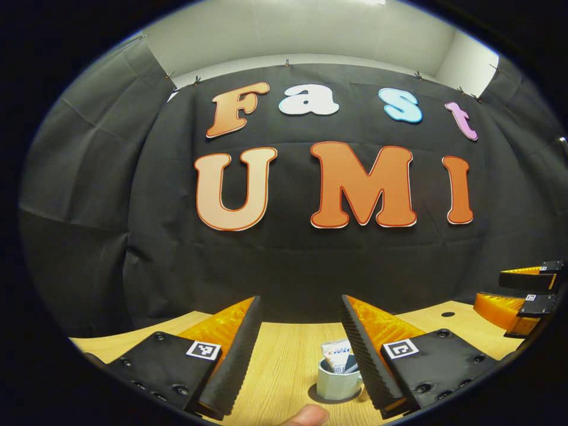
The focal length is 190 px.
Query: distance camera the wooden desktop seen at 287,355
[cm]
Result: 37.2cm
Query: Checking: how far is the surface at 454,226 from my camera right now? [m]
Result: 0.518m
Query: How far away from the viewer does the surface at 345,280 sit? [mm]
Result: 565mm
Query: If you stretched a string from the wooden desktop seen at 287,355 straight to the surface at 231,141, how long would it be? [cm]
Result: 80.5cm
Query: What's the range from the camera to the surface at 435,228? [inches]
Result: 21.0in
